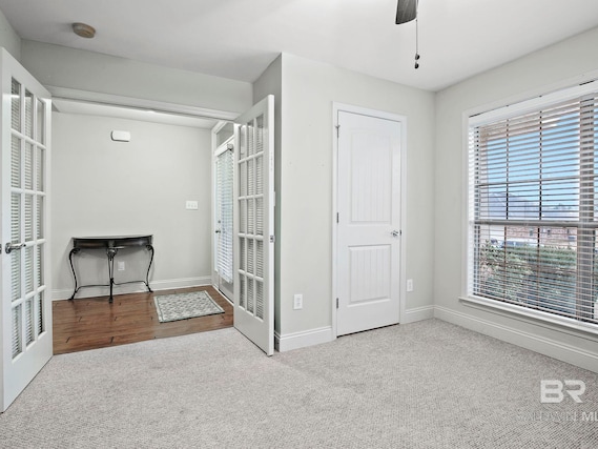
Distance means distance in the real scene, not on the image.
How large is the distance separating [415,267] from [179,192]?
3556 mm

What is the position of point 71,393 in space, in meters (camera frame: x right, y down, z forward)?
(-1.41, 1.05, 2.11)

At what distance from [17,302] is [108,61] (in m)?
1.96

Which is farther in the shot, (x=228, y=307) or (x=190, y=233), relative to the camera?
(x=190, y=233)

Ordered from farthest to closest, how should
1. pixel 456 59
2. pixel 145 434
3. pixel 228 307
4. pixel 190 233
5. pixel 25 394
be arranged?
pixel 190 233 → pixel 228 307 → pixel 456 59 → pixel 25 394 → pixel 145 434

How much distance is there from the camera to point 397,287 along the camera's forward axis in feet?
11.0

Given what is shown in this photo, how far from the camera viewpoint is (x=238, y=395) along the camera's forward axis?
205cm

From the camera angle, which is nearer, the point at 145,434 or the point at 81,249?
the point at 145,434

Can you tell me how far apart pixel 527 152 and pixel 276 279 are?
92.8 inches

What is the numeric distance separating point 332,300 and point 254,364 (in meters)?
0.87

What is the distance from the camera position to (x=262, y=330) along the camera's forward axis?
2739 millimetres

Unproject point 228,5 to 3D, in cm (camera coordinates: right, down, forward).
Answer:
(-44, -138, 211)

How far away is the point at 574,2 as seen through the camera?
78.3 inches

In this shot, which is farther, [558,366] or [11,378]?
[558,366]

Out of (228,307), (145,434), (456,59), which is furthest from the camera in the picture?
(228,307)

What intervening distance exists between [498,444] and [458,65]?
2.83m

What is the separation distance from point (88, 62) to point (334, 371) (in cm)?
307

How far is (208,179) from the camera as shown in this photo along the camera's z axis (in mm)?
5230

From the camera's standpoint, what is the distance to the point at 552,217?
8.41 feet

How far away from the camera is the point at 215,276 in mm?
4998

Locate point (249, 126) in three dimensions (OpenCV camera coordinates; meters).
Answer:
(-0.44, -0.87, 2.98)

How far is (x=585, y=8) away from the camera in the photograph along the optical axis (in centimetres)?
204

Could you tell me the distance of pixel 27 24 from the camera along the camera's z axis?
234 cm
